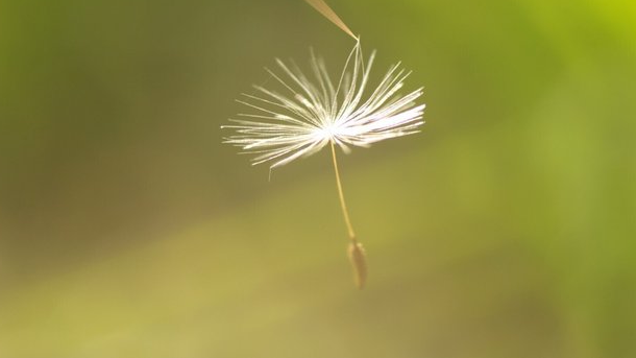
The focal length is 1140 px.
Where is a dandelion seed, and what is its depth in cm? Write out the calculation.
Location: (323, 113)
Edge pixels: (225, 127), (421, 92)
Span in the image = √((421 − 225)² + (127 − 92)²) = 199 px
True span ≈ 1.2 cm
Distance from the camera = focal length × true span ÷ span in the image = 1140 × 1.2 ÷ 199 = 6.9 cm
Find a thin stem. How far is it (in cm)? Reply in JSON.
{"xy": [341, 194], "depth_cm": 7.5}
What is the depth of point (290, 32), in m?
0.075
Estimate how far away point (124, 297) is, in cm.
7.6
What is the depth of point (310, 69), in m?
0.073
